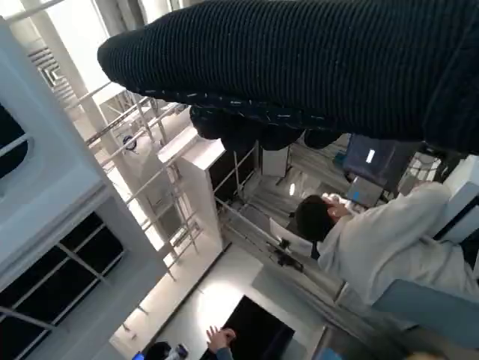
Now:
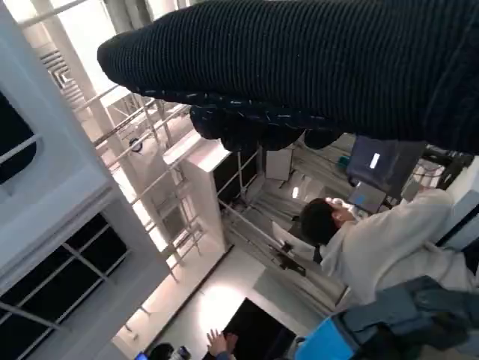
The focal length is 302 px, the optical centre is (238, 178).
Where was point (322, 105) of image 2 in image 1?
on the gripper
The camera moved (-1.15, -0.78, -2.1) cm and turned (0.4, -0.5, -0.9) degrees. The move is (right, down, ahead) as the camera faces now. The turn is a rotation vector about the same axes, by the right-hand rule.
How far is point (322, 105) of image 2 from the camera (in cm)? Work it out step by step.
Same point in image 1: it moves with the camera, so can't triangulate
Depth ≈ 6.5 cm
